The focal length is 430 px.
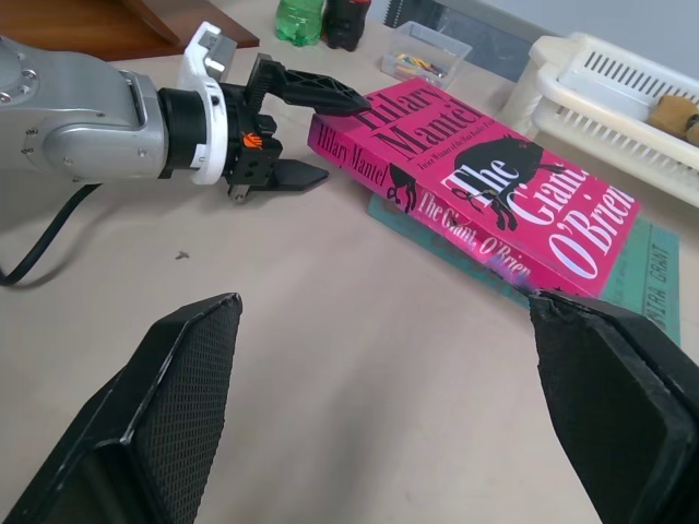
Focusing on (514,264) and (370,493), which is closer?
(370,493)

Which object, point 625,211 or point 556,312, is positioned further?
point 625,211

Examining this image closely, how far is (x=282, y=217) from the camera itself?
1.128ft

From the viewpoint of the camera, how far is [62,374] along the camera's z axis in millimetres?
220

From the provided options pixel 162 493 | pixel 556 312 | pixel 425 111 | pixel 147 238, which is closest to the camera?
pixel 162 493

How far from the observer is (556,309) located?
87 millimetres

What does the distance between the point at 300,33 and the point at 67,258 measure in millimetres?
459

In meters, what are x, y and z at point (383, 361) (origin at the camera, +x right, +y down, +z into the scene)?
(0.026, 0.064, 0.277)

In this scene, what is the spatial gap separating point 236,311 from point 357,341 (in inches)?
7.43

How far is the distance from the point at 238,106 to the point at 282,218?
0.302ft

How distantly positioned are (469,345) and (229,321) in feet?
0.80

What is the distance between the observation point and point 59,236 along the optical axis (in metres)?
0.27

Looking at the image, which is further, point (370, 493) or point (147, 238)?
point (147, 238)

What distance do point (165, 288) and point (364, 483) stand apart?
163 mm

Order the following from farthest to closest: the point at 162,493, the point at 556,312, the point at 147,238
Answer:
the point at 147,238 > the point at 556,312 > the point at 162,493

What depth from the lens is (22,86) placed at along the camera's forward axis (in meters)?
0.20

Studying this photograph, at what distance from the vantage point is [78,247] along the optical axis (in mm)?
272

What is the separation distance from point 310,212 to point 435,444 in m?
0.20

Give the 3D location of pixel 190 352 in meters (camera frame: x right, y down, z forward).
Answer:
(-0.026, 0.015, 0.074)

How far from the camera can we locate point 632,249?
15.17 inches

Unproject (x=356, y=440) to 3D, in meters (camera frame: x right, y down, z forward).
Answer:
(0.007, 0.098, 0.237)

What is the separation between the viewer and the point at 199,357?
78 mm

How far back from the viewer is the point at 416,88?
1.381ft
